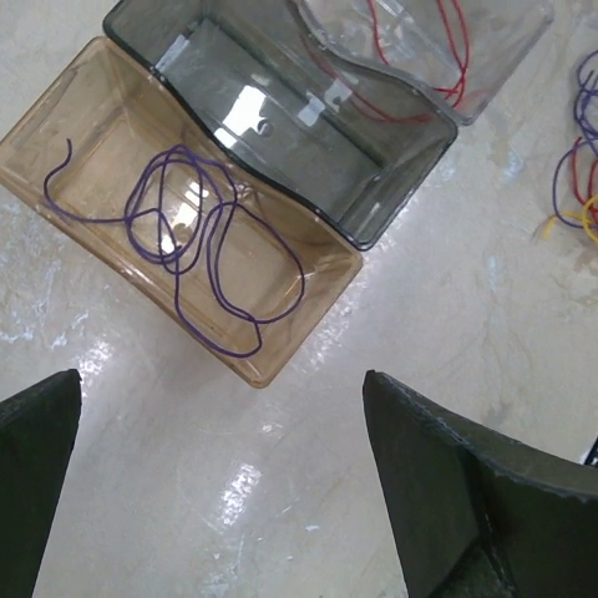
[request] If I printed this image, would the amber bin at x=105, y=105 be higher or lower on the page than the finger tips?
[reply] In the image, the amber bin at x=105, y=105 appears higher than the finger tips.
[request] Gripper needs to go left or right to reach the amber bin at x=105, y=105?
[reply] left
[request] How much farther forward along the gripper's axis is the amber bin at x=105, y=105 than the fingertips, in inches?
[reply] Close to 7 in.
